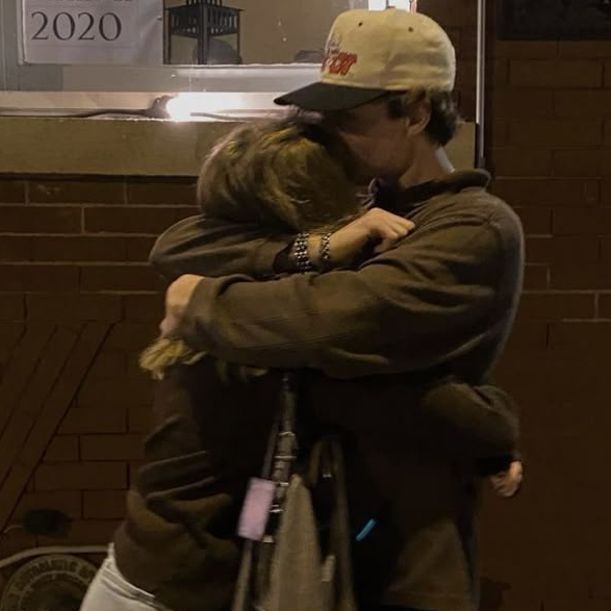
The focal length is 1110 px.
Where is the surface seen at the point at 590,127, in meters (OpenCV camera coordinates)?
(0.78, -0.49, 3.00)

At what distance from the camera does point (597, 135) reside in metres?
3.01

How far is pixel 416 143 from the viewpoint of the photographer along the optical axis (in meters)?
1.86

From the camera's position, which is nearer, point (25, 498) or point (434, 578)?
point (434, 578)

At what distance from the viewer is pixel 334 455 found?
176 cm

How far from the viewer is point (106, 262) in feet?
10.0

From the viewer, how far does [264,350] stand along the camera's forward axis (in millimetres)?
1683

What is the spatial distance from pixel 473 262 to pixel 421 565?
49 centimetres

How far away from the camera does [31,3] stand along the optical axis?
322cm

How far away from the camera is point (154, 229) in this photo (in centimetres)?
306

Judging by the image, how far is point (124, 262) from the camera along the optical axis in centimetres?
306

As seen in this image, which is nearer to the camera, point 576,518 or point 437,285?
point 437,285

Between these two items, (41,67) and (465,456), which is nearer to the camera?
(465,456)

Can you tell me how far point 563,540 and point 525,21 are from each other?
4.76ft

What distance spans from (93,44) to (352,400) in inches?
74.7

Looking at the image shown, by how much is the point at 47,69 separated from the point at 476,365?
1.93m

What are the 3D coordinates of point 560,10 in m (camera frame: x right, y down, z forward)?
(0.69, -0.80, 2.97)

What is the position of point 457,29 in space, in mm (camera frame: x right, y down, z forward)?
(413, -750, 2993)

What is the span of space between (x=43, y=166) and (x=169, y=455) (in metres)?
1.44

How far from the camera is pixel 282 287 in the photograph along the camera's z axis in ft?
5.58

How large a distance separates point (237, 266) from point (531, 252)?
4.76ft
